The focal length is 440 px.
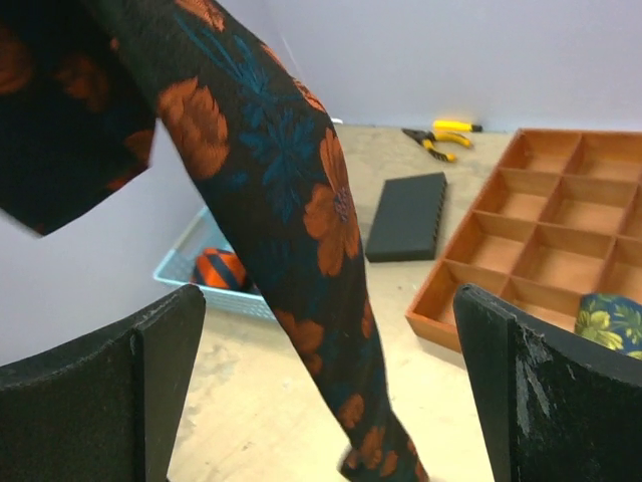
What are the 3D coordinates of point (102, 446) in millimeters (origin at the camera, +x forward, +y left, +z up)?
(85, 43, -40)

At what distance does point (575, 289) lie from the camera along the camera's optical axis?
0.478 meters

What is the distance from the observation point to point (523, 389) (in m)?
0.096

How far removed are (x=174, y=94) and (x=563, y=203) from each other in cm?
57.1

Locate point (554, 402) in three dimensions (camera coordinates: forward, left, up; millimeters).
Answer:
(82, -45, -31)

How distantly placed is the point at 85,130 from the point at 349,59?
0.764 meters

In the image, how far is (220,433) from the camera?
1.869 ft

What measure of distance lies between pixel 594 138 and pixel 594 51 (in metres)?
0.118

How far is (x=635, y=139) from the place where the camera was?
0.529 m

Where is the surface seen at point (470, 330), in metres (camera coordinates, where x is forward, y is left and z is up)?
(0.133, -0.046, -0.028)

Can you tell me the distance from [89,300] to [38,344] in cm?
9.8

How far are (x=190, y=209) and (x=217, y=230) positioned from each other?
0.068 m

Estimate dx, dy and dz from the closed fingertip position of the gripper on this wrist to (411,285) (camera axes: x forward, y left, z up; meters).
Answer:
(0.442, -0.121, -0.043)

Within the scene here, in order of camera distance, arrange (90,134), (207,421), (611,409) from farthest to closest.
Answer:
(207,421) > (90,134) > (611,409)

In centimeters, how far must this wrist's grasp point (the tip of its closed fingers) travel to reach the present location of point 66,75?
11.8

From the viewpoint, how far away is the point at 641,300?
17.29 inches

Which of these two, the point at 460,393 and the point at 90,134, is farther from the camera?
the point at 460,393

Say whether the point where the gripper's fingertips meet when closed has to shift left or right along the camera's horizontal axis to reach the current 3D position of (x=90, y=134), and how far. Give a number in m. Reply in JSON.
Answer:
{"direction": "left", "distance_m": 0.089}

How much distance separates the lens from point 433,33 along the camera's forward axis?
69.8 centimetres

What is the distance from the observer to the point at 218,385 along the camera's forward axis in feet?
2.053

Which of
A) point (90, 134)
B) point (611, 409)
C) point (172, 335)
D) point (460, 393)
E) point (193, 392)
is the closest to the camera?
point (611, 409)

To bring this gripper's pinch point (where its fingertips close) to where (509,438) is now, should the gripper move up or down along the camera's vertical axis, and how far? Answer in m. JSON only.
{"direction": "down", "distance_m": 0.030}

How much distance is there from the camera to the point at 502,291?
47.7cm

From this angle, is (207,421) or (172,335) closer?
(172,335)

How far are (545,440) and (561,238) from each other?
1.580ft

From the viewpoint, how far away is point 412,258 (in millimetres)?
612

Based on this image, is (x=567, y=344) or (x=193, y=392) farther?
(x=193, y=392)
